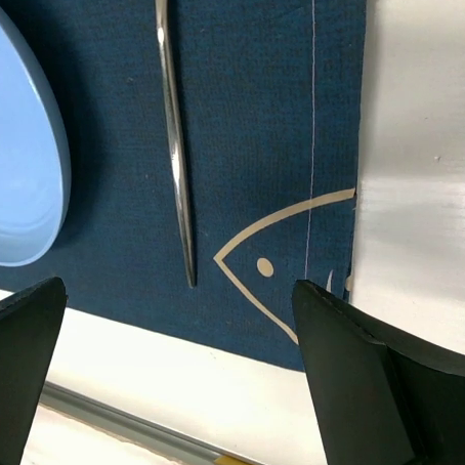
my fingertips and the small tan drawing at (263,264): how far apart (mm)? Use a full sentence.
From the end effector fingertips to the small tan drawing at (263,264) it is 80 millimeters.
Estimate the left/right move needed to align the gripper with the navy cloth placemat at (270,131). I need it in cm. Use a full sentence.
Measured sideways from the fingers, the position of the navy cloth placemat at (270,131) is 4.0 centimeters right.
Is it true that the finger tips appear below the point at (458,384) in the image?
No.
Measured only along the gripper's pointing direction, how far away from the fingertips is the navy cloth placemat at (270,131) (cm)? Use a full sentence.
The axial distance from the jaws to the navy cloth placemat at (270,131) is 6.8 centimeters.
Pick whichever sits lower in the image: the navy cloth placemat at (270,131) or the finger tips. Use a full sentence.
The finger tips are lower in the image.
